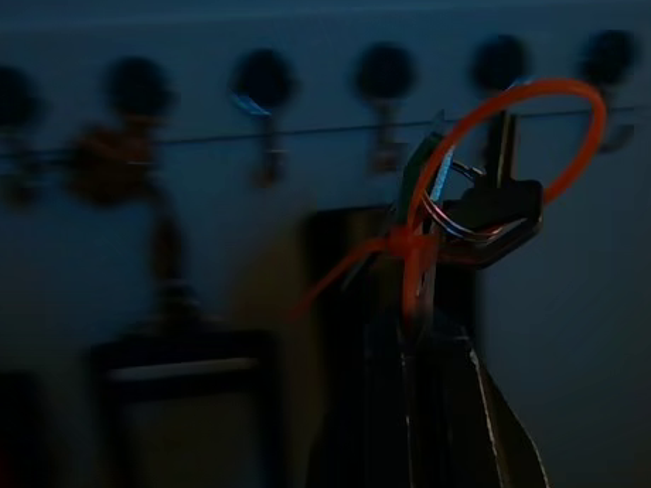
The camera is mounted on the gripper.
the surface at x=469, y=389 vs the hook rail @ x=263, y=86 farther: The hook rail @ x=263, y=86.
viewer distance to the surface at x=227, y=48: 17.2cm.
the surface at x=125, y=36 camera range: 16.9cm.
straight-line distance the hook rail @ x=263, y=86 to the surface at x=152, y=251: 6.2cm.
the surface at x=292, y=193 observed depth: 18.5cm.
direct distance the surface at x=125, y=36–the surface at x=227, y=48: 2.9cm.
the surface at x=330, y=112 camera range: 18.0cm.
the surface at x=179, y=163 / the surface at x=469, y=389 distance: 12.8cm.
